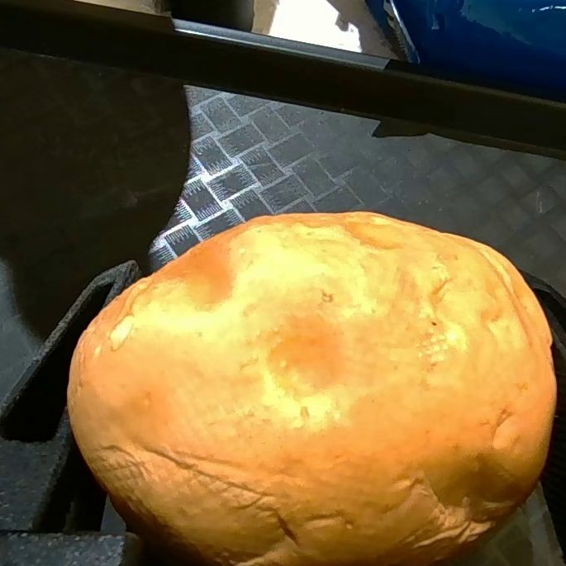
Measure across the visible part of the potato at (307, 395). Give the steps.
True span ~ 7.0 cm
Edges: (66, 402), (556, 389)
Apparent span = sqrt((556 - 66)**2 + (402 - 389)**2) = 490 px
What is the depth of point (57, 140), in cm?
15.1
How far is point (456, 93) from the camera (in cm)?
15.7
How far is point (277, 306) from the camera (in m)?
0.067
